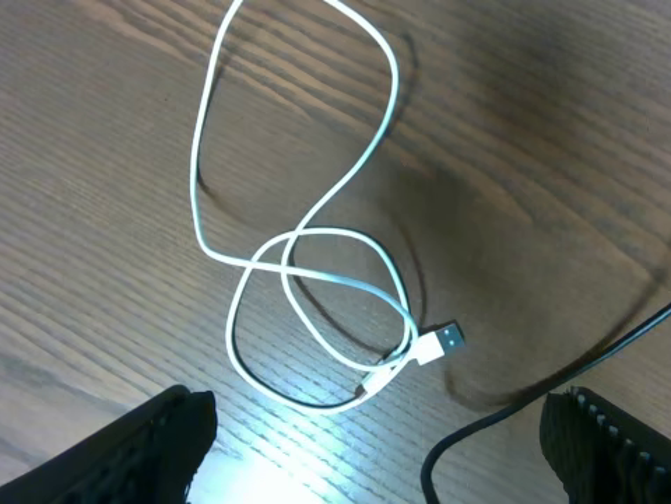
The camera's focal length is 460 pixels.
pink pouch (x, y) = not visible
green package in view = no
